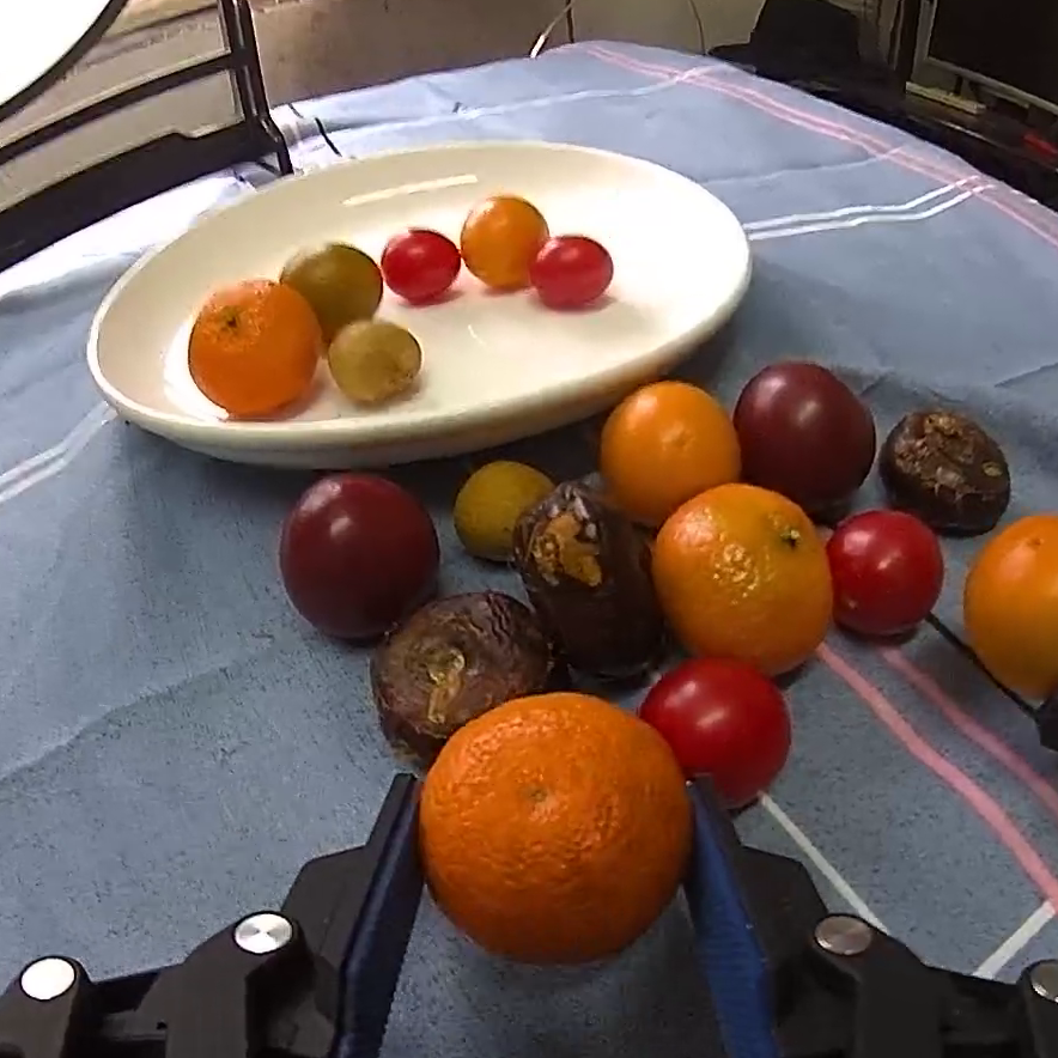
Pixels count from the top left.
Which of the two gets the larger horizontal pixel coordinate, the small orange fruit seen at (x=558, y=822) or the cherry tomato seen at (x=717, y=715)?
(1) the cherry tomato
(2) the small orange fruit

1

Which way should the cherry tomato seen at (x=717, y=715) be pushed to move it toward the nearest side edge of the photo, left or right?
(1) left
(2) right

2

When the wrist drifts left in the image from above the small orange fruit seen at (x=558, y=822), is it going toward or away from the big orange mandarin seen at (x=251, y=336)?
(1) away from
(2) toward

2

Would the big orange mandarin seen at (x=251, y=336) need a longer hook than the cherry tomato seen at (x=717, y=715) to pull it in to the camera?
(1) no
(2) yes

2

